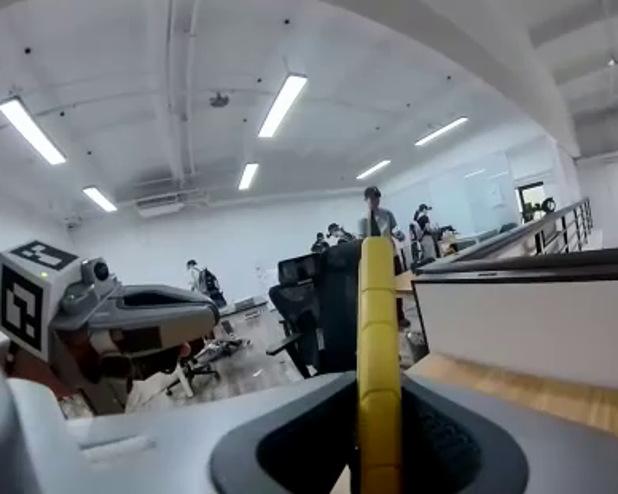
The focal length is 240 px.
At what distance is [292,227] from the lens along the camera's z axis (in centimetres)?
611.7

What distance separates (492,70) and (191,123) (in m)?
3.98

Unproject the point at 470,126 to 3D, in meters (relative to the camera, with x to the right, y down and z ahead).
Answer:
(3.325, -2.732, 4.170)

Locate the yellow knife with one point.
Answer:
(376,388)

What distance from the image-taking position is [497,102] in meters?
3.56

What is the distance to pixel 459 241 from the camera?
4.27 metres

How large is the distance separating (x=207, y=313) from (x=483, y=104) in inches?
235.60

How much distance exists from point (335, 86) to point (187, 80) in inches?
86.10

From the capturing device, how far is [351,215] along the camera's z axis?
6.46 meters

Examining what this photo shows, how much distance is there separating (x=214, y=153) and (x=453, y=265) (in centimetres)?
528.0

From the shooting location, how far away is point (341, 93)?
374.9 centimetres

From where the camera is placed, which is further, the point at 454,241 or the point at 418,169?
the point at 418,169

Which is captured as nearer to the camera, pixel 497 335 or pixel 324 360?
pixel 497 335

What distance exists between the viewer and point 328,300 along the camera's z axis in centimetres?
153.3

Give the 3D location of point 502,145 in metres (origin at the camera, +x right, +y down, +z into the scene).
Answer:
(3.802, -2.211, 3.719)

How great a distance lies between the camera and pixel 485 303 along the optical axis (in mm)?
466

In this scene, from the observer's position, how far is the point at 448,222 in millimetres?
4801

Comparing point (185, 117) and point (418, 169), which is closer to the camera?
point (185, 117)
